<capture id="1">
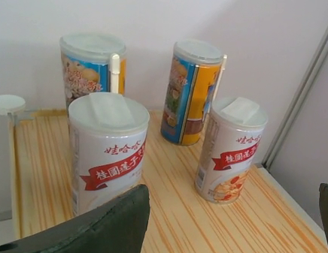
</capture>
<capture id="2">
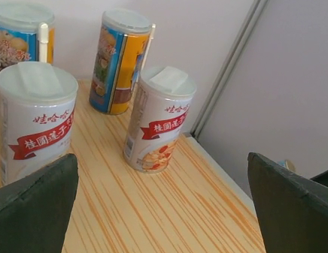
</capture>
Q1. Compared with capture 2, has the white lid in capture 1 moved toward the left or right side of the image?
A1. Right.

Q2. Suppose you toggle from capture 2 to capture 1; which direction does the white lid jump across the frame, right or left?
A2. Right.

